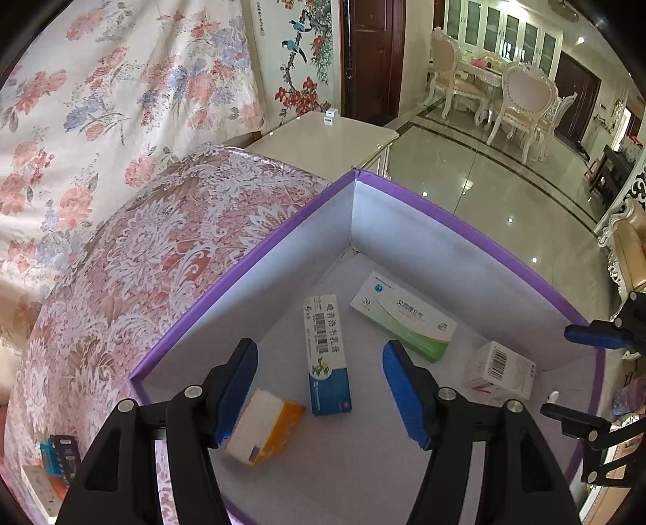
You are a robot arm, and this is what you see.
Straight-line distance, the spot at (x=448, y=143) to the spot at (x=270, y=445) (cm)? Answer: That's roughly 231.2 cm.
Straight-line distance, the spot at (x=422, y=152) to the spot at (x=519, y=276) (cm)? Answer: That's roughly 184.4 cm.
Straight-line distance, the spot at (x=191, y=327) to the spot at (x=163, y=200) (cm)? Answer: That's roughly 36.2 cm.
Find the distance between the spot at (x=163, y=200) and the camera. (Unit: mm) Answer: About 380 mm from the camera.
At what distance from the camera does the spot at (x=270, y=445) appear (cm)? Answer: The camera is 13.1 cm from the spot at (x=270, y=445).
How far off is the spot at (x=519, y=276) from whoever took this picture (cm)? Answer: 14.8 cm, roughly.
